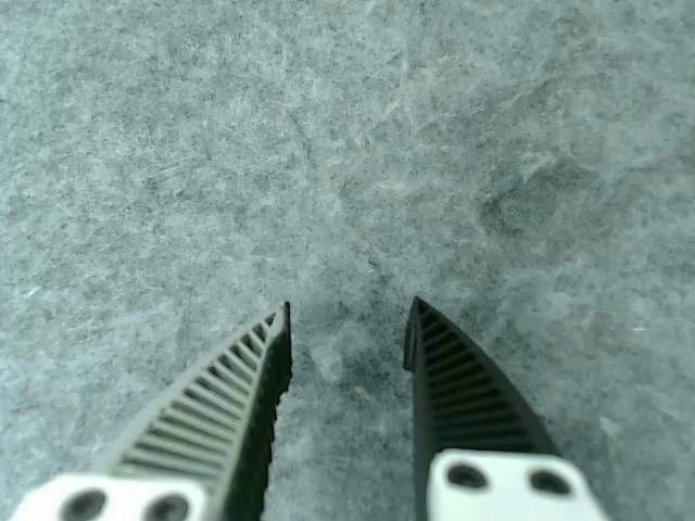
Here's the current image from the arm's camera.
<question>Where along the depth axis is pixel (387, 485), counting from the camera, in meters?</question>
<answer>roughly 0.135 m</answer>
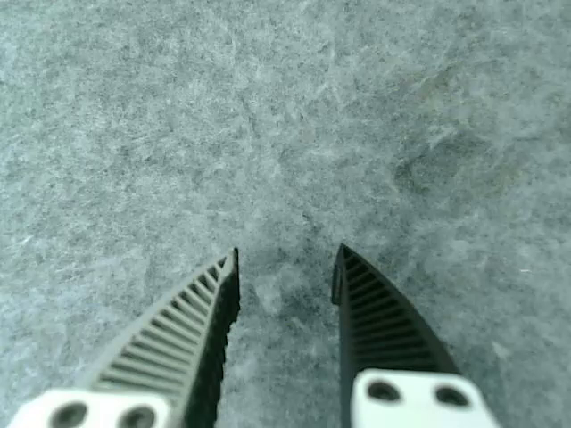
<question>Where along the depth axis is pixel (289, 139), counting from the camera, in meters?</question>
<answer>roughly 0.153 m</answer>
